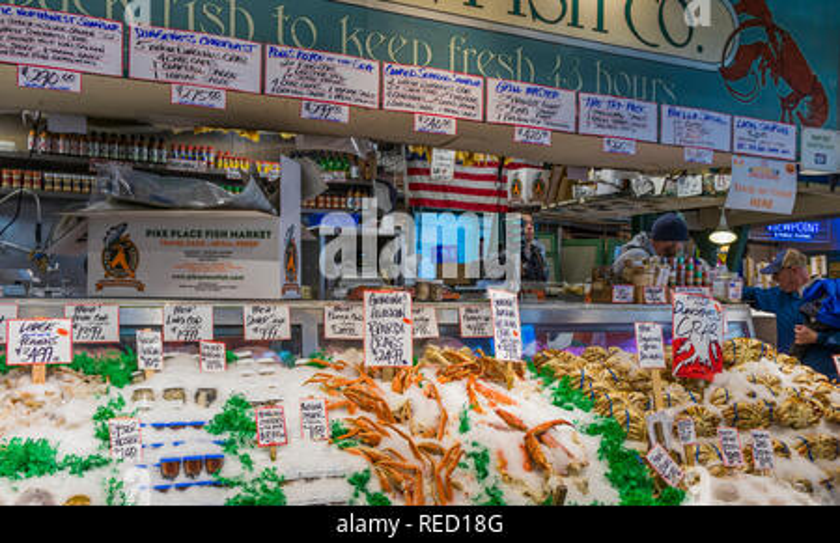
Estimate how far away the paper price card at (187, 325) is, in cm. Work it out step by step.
Endpoints: (162, 323), (213, 323)
Real span ≈ 15.6 cm
Span in the image = 213 − 162 = 51 px
Focal length ≈ 630 px
Distance from the camera = focal length × real span ÷ span in the image = 630 × 15.6 ÷ 51 = 192.7 cm
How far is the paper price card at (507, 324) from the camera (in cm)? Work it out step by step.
Endpoints: (502, 288), (510, 361)
Real span ≈ 23.7 cm
Span in the image = √((510 − 502)² + (361 − 288)²) = 73 px
Distance from the camera = focal length × real span ÷ span in the image = 630 × 23.7 ÷ 73 = 204.5 cm
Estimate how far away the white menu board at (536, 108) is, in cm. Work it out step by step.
Endpoints: (485, 99), (576, 112)
Real span ≈ 33.8 cm
Span in the image = √((576 − 485)² + (112 − 99)²) = 92 px
Distance from the camera = focal length × real span ÷ span in the image = 630 × 33.8 ÷ 92 = 231.5 cm
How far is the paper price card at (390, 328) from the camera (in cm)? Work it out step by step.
Endpoints: (388, 289), (388, 367)
Real span ≈ 23.2 cm
Span in the image = 367 − 289 = 78 px
Distance from the camera = focal length × real span ÷ span in the image = 630 × 23.2 ÷ 78 = 187.4 cm
